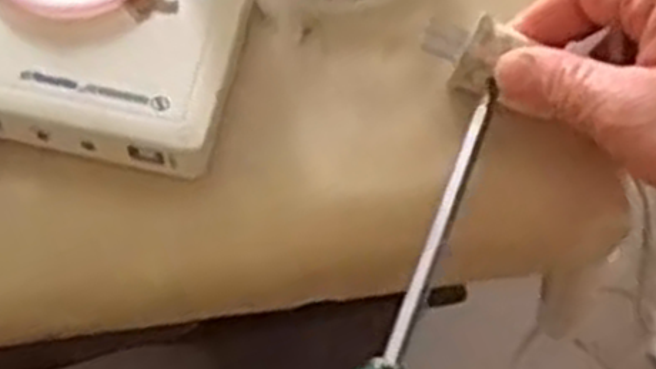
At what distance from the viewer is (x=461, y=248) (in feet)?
1.34

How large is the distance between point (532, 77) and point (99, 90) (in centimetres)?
14.4

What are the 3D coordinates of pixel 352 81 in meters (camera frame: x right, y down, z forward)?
(0.009, -0.038, 0.416)

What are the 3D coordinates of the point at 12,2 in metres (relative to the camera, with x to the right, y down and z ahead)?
(-0.111, -0.064, 0.384)

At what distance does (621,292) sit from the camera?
857mm

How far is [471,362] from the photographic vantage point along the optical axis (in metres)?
0.85

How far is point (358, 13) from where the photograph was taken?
1.388 feet

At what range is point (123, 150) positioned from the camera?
0.38 m

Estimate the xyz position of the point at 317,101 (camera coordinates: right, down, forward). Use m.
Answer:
(-0.004, -0.030, 0.411)

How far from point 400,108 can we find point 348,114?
0.062 feet

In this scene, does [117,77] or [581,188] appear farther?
[581,188]

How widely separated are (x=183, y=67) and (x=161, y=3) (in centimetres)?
2.7

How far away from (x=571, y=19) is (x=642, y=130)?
0.06 meters

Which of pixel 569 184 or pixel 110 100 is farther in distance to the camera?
pixel 569 184

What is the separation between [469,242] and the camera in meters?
0.41

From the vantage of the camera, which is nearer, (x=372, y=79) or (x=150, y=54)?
(x=150, y=54)

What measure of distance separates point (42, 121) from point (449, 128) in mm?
146

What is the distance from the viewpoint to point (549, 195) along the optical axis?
0.41m

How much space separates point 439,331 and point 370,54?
0.47m

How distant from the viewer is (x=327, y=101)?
411 millimetres

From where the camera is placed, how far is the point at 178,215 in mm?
395
